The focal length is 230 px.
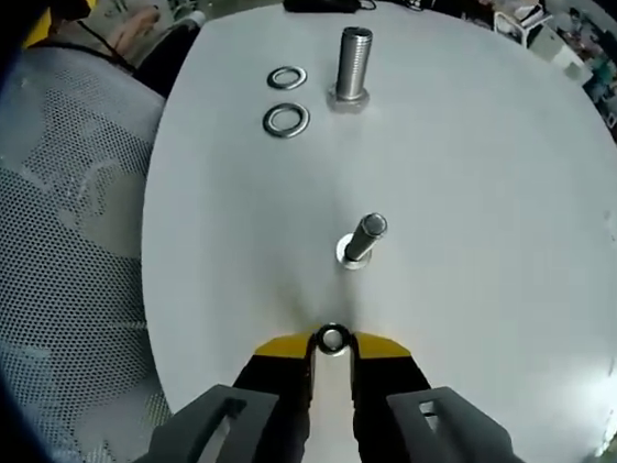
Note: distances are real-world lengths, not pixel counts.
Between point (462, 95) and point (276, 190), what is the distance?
0.694 feet

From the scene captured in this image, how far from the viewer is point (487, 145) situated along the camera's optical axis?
153mm

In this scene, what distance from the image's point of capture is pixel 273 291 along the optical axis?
0.131 m

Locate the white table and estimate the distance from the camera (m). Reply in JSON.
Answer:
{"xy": [482, 166], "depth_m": 0.147}

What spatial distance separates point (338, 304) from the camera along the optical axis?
0.128 metres

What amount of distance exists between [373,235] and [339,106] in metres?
0.128

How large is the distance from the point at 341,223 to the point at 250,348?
93 mm

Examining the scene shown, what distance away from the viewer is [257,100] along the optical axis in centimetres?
17.1

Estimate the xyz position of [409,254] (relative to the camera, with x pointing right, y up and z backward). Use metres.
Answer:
(0.062, -0.014, -0.133)

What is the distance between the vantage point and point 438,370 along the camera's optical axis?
0.112 metres

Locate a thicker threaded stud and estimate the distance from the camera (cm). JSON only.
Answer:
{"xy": [353, 69], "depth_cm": 12.5}

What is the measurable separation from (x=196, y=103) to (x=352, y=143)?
15.1 cm

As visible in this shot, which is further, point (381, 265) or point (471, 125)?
point (471, 125)

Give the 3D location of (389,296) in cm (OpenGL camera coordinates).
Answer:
(4.7, -3.8, -12.7)

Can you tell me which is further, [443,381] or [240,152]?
[240,152]

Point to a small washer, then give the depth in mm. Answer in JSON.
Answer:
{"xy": [332, 339], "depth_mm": 120}

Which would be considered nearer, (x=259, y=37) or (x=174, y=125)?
(x=174, y=125)

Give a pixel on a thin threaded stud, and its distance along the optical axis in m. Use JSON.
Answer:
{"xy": [363, 239], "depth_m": 0.083}

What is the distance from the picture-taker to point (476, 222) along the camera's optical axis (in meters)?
0.136

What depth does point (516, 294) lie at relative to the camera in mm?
120

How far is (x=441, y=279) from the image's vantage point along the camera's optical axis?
0.127m

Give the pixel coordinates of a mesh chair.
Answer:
(64, 254)
